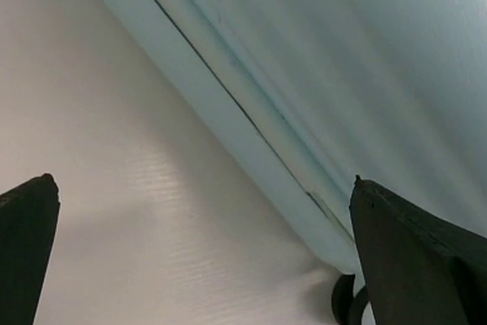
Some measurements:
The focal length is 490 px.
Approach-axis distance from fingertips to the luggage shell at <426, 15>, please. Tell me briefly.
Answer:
35 millimeters more.
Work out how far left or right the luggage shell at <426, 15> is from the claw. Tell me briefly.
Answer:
Just about 64 millimeters right.
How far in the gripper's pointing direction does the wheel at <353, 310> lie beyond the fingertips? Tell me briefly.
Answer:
46 millimeters in the pointing direction.
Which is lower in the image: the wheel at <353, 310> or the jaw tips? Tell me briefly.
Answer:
In the image, the wheel at <353, 310> appears lower than the jaw tips.
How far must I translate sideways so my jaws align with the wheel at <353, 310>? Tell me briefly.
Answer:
Approximately 97 millimeters right.
